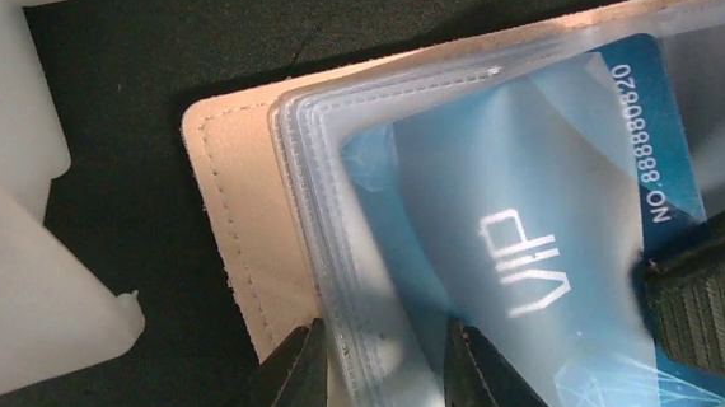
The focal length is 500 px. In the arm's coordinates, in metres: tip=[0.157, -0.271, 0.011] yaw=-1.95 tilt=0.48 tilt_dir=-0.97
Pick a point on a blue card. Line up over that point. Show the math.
Blue card: at (517, 200)
Going straight down, the gripper lands at: (387, 351)
Offset right in the image: about 0.023 m
Offset up in the image: about 0.029 m
Image right, in the arm's axes = (cos(yaw), sin(yaw)) = (cos(-1.95), sin(-1.95)) = (-0.370, -0.929)
Image up, in the arm's axes = (-sin(yaw), cos(yaw)) = (0.929, -0.370)
Move = offset right * image right + offset up * image up = 0.023 * (-0.370, -0.929) + 0.029 * (0.929, -0.370) = (0.018, -0.032) m
New position = tip + move = (0.157, -0.271) + (0.018, -0.032) = (0.175, -0.303) m
Distance to move = sqrt(0.018^2 + (-0.032)^2) = 0.037 m
Already lined up (within 0.02 m)? 0.037 >= 0.02, so no
